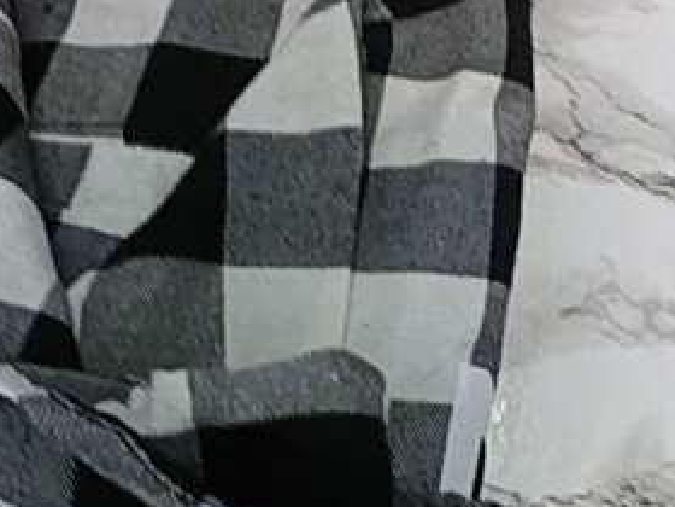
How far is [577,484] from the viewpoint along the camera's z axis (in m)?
0.209

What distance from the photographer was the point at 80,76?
27.7cm

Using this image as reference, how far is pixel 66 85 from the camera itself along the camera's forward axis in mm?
276

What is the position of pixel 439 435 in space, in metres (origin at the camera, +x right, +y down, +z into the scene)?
(0.026, 0.044, 0.200)

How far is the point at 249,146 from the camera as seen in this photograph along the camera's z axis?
0.229m

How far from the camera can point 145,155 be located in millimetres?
259

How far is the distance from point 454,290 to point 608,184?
72 millimetres

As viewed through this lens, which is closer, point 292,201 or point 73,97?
point 292,201

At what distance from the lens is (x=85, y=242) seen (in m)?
0.245

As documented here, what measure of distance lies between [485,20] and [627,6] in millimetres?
67

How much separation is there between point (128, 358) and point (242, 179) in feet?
0.188

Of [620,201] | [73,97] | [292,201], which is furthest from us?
[73,97]

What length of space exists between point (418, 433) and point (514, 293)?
0.184 ft

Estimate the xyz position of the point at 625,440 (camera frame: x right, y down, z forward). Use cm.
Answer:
(7.9, 4.9, 21.4)

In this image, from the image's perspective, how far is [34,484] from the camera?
0.155m

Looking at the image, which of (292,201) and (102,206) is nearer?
(292,201)

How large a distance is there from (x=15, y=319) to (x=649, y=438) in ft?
0.571

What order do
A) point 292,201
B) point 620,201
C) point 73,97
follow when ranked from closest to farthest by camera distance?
point 292,201
point 620,201
point 73,97

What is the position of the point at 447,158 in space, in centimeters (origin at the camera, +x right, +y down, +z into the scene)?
(3.1, -2.7, 23.4)

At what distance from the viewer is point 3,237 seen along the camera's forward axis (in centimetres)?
22.0

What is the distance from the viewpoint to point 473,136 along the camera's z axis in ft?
0.776

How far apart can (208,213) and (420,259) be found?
5.8cm
